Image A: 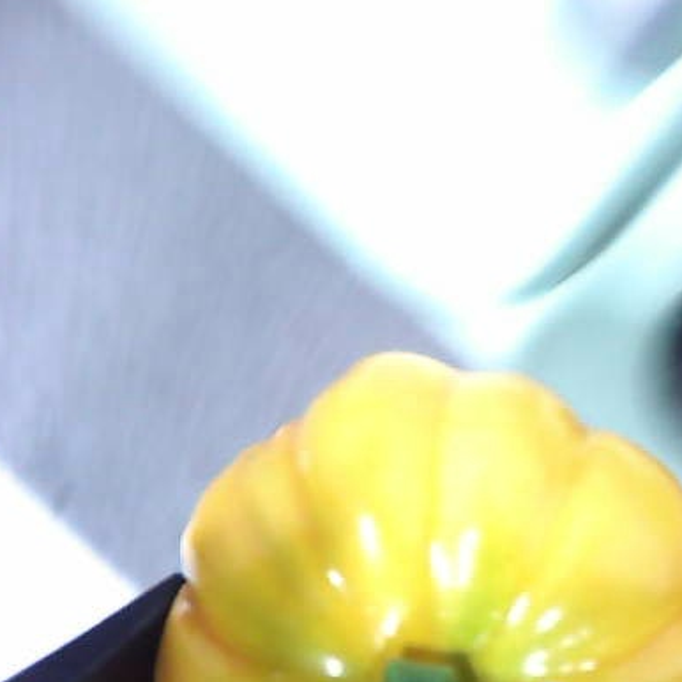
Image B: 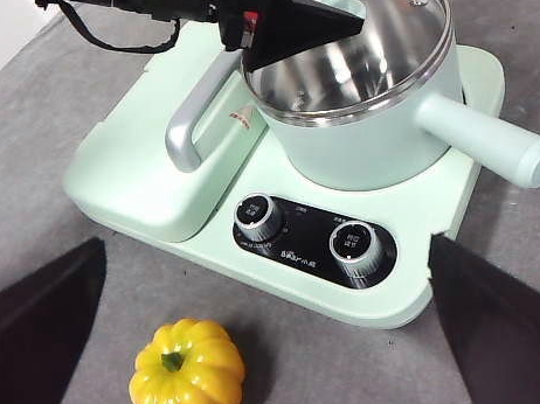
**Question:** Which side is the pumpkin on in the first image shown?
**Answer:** Right

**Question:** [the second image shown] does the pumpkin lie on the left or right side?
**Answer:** Left

